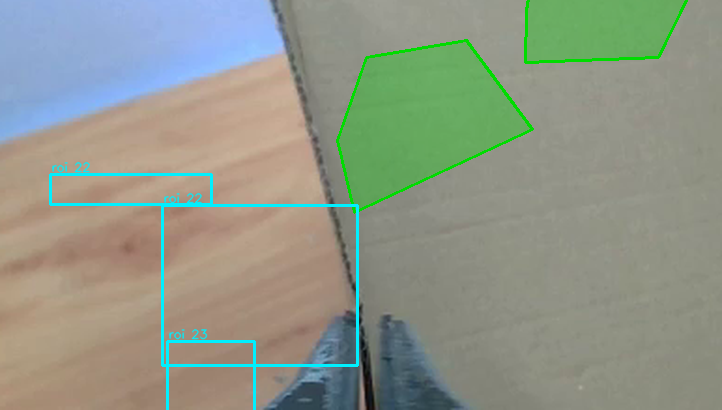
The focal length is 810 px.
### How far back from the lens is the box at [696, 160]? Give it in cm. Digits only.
23.0

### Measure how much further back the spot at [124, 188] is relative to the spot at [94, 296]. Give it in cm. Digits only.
7.1

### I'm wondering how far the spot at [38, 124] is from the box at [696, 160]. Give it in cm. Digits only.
46.2

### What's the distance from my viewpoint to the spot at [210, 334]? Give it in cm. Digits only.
39.0

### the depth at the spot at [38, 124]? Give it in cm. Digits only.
56.2

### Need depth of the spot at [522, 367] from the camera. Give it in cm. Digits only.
20.3

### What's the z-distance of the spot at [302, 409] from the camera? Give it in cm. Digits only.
9.8

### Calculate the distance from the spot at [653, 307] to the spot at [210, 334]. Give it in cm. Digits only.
23.4

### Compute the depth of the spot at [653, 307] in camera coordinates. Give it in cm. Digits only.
21.7

